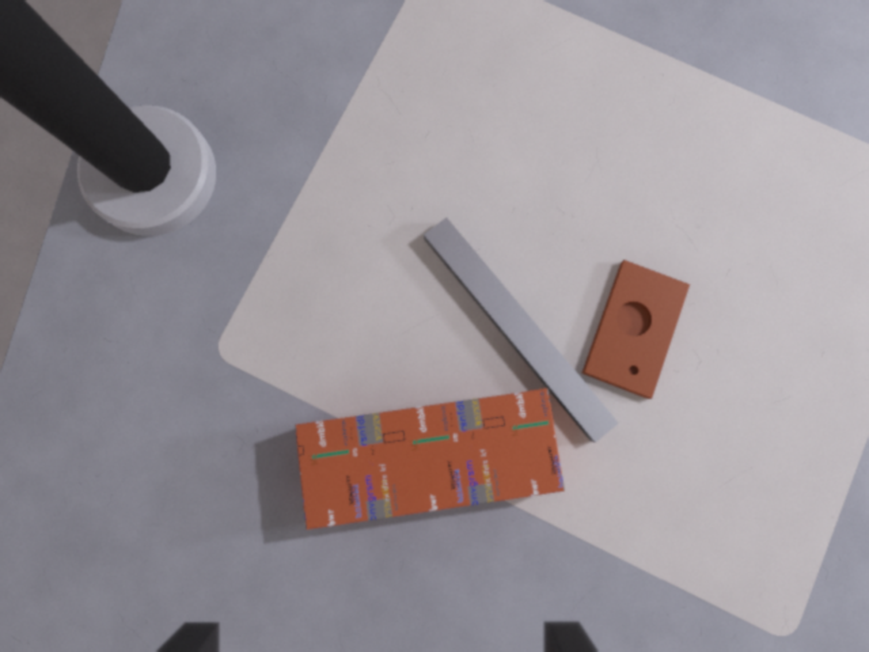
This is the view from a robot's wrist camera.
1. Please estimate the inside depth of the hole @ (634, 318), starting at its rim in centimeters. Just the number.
0.6
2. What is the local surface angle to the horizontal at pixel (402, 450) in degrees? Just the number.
0
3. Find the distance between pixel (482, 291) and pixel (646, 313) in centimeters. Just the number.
11.6
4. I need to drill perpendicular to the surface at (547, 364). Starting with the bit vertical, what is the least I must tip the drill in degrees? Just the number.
0
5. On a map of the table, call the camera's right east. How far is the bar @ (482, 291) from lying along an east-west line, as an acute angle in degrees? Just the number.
51
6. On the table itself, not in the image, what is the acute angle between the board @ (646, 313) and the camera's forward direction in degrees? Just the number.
19
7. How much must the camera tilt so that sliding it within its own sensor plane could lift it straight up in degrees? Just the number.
81
